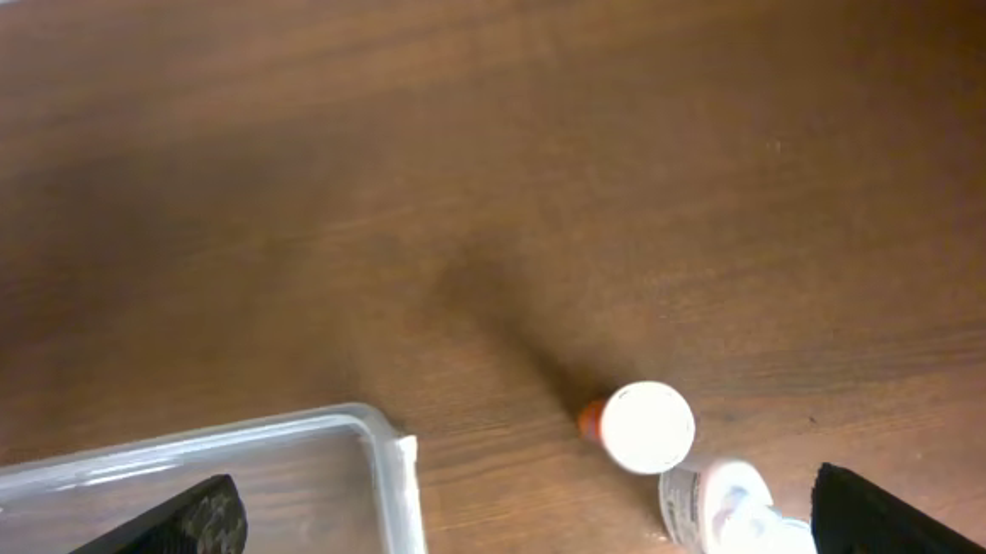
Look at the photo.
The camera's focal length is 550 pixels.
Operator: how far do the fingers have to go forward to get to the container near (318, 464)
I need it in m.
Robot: 0.202 m
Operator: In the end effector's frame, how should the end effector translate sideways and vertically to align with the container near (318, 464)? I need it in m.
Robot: left by 0.119 m and down by 0.166 m
